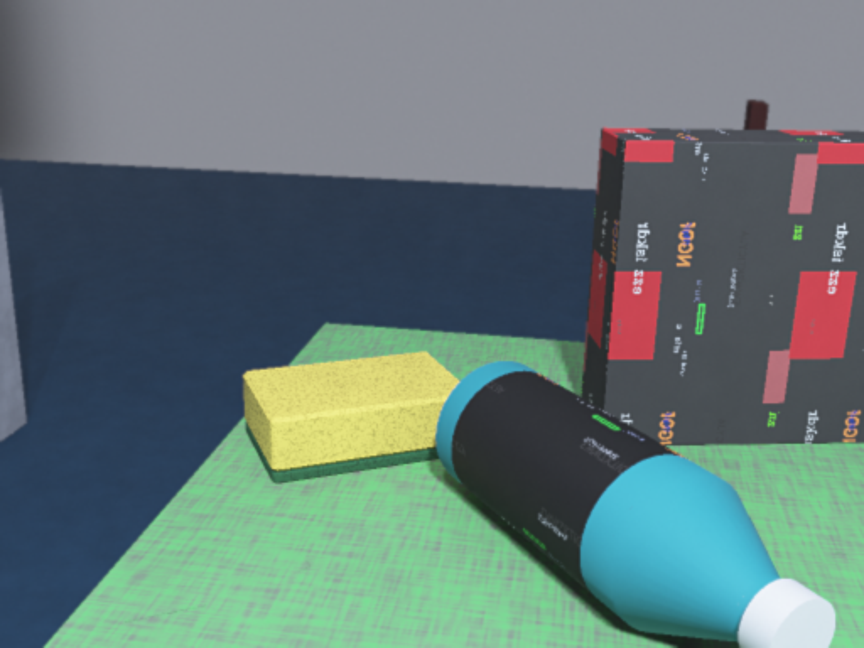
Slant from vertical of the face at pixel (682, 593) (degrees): 8
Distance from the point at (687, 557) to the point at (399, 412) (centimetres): 19.1
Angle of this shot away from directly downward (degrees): 72
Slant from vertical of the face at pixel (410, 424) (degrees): 0
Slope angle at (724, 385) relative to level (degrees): 90
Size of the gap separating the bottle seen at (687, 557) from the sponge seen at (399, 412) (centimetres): 3.3
